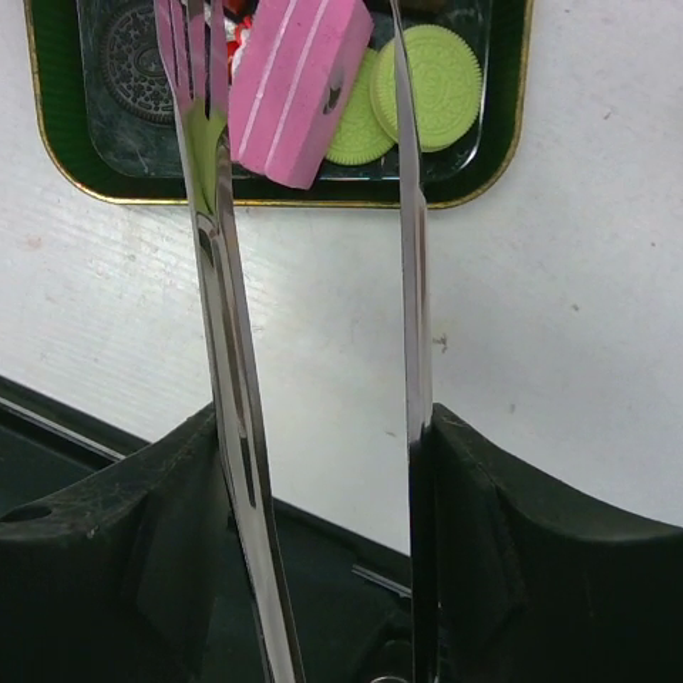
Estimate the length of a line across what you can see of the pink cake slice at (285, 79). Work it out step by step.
True span ≈ 3.9 cm
Endpoints: (241, 65), (346, 100)
Span in the image = √((346 - 241)² + (100 - 65)²) = 111 px
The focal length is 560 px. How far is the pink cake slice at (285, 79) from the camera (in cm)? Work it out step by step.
Depth = focal length × true span / span in the image = 560 × 3.9 / 111 = 19.7 cm
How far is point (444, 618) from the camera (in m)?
0.111
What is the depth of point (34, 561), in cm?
4.7
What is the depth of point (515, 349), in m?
0.253
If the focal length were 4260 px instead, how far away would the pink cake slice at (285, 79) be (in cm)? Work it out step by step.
Depth = focal length × true span / span in the image = 4260 × 3.9 / 111 = 149.7 cm
